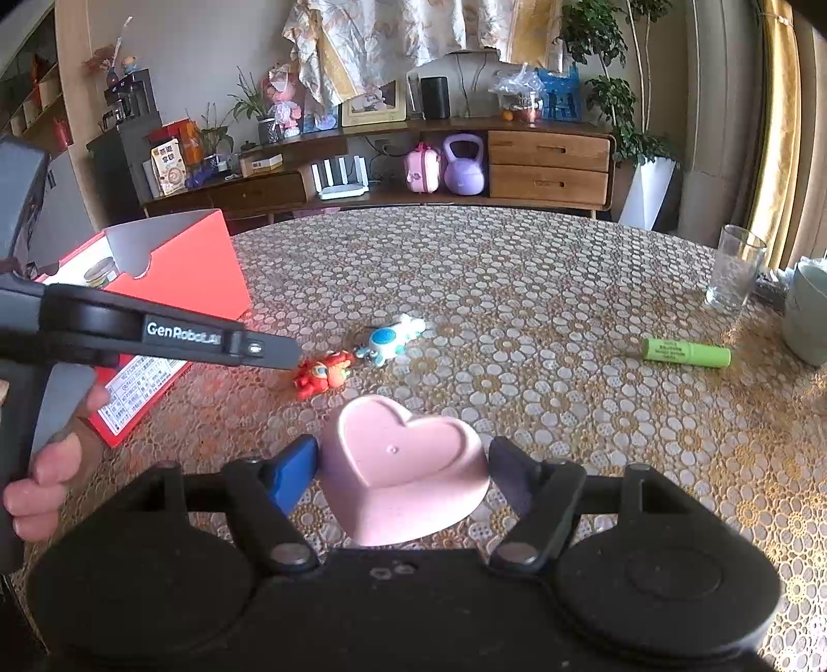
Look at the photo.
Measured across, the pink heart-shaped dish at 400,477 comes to 5.6 centimeters.
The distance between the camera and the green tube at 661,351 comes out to 24.3 centimeters.
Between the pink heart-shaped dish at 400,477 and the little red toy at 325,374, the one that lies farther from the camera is the little red toy.
